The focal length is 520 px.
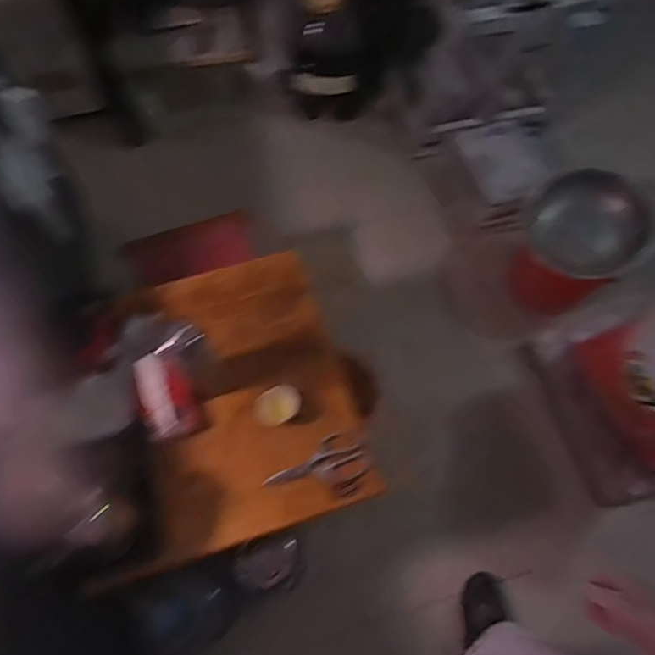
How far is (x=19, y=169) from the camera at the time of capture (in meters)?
1.217

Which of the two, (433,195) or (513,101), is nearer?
(433,195)

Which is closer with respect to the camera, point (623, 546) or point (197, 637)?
point (197, 637)

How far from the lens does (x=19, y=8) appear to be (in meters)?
1.532

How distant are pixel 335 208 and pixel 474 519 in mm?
1376

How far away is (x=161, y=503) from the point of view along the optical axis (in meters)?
0.962

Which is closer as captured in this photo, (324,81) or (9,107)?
(9,107)

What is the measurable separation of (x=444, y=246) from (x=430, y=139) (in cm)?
56.5

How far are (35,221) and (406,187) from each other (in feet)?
4.706

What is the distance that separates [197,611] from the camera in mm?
1211

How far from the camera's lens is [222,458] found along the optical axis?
1035 millimetres

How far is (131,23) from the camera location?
2.070m

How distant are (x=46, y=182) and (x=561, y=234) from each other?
156.6cm

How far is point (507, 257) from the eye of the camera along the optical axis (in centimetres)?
201.1

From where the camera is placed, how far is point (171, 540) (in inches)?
37.12

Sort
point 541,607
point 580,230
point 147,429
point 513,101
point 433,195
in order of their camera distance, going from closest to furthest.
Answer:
point 147,429
point 541,607
point 580,230
point 433,195
point 513,101

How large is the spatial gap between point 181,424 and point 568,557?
1.179 meters

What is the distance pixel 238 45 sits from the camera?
1960mm

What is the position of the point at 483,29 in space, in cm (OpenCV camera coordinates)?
(58.9, -112.6, 202.9)

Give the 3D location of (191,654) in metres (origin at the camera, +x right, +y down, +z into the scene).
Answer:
(-0.315, 0.759, 1.182)

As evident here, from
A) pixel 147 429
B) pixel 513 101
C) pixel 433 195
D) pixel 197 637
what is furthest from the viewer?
pixel 513 101

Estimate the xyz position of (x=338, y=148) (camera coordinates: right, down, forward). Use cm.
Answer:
(4.3, -71.2, 211.5)

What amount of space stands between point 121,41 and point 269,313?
1.494 m
